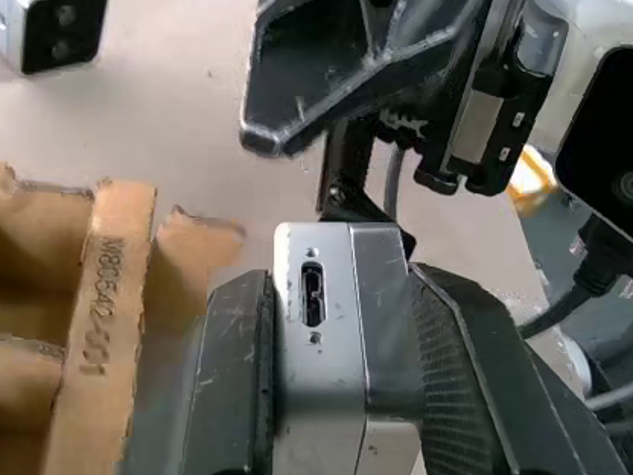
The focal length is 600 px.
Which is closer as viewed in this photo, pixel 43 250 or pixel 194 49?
pixel 43 250

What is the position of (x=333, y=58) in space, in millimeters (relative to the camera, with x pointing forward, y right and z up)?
(88, 3, 26)

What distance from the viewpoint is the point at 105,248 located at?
0.530 ft

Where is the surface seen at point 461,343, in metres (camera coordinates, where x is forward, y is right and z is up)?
(0.073, 0.017, -0.013)

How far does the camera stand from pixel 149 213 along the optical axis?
17.4 centimetres

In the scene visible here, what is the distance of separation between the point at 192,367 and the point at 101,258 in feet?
0.329

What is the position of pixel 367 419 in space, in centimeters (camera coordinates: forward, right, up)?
(8.0, 0.7, -2.4)

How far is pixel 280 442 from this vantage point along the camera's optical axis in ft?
0.271

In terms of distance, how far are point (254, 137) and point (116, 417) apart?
0.080m

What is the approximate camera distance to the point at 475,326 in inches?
2.98

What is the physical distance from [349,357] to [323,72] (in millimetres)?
41

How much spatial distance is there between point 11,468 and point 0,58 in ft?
0.570

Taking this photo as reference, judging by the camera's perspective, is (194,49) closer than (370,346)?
No

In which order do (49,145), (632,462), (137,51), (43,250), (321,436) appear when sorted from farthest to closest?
(632,462)
(137,51)
(49,145)
(43,250)
(321,436)

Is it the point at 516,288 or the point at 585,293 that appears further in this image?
the point at 516,288

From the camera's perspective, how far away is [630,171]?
14.3 cm

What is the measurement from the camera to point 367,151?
144 millimetres

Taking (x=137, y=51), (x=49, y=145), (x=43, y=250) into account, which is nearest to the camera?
(x=43, y=250)

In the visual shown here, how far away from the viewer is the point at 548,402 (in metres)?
0.064

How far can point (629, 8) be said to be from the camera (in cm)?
12.9

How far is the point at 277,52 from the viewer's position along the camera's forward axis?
9.0 centimetres

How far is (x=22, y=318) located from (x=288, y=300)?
112 millimetres

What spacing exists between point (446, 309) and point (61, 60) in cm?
22.7
